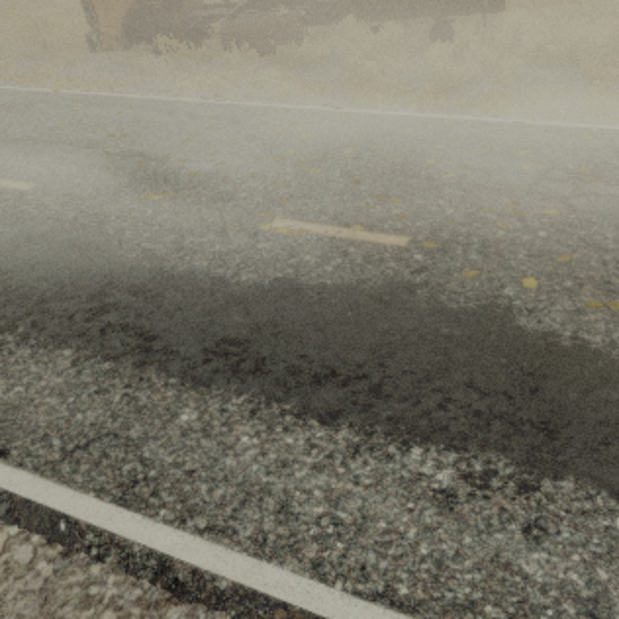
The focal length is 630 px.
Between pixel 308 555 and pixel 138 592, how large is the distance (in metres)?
1.06

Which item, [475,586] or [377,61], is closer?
[475,586]

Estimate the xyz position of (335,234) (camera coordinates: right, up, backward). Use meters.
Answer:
(0.28, 0.69, -6.45)

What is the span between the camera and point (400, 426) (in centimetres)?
418

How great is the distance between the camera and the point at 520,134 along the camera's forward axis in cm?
824

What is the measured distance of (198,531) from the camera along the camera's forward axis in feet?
12.3

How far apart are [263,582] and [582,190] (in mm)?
5247

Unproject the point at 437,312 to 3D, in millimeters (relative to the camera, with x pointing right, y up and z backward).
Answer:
(1060, -55, -5154)

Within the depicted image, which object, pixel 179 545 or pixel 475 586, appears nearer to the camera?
pixel 475 586

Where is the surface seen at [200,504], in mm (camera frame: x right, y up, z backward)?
(-695, -1264, -3912)

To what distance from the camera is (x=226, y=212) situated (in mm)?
7157

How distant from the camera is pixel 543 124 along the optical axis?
335 inches

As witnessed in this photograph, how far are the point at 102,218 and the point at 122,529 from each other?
4409 millimetres

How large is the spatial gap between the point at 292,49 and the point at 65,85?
4221 mm

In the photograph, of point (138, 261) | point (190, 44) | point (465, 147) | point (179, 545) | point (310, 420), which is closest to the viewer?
point (179, 545)

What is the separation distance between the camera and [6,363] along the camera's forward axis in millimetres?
5437

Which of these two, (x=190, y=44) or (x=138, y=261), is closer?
(x=138, y=261)

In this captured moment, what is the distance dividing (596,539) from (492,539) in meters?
0.57

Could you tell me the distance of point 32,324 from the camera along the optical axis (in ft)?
19.2

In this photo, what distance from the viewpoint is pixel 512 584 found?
123 inches

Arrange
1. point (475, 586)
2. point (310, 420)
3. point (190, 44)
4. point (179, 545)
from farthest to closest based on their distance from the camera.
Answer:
point (190, 44), point (310, 420), point (179, 545), point (475, 586)

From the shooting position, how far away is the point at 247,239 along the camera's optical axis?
6.58m

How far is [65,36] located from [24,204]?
29.3 feet
